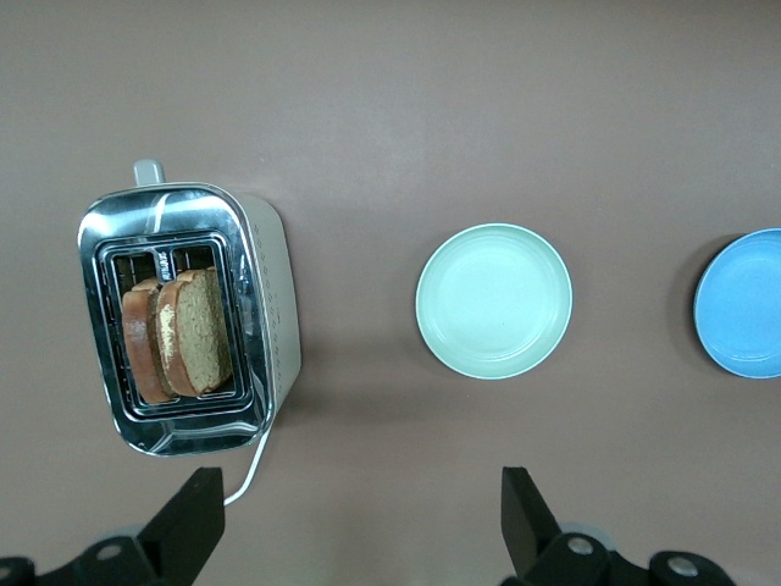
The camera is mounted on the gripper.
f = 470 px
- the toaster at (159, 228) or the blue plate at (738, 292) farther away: The blue plate.
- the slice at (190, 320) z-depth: 39.8 centimeters.
